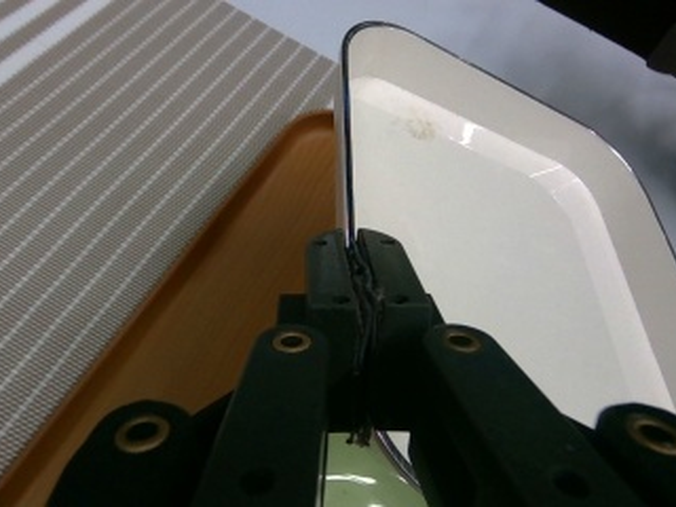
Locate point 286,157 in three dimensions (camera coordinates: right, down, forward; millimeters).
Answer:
(-29, -54, 257)

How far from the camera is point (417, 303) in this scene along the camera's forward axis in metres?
0.079

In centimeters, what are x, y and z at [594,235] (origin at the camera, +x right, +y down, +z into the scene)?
(11.8, -0.8, 21.9)

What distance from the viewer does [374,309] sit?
0.268 feet

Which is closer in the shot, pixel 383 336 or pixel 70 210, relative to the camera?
pixel 383 336

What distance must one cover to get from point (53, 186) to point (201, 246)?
0.082 metres

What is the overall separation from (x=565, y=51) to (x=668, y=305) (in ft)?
0.812

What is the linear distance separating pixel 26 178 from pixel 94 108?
2.11 inches

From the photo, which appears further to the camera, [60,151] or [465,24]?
[465,24]

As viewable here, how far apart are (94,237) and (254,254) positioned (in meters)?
0.078

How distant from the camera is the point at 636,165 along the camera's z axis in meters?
0.328

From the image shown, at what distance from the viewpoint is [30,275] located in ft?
0.653

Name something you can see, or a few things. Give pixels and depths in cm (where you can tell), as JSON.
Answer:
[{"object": "striped cloth", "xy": [17, 212], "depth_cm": 20.9}, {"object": "wooden tray", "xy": [220, 307], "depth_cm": 21.4}, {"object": "white rectangular plate", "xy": [501, 241]}]

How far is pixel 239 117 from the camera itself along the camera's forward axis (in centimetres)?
26.5

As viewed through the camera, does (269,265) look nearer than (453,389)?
No

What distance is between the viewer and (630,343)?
19.9 cm

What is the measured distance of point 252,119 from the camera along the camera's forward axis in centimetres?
26.6

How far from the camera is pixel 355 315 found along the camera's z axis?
0.080m
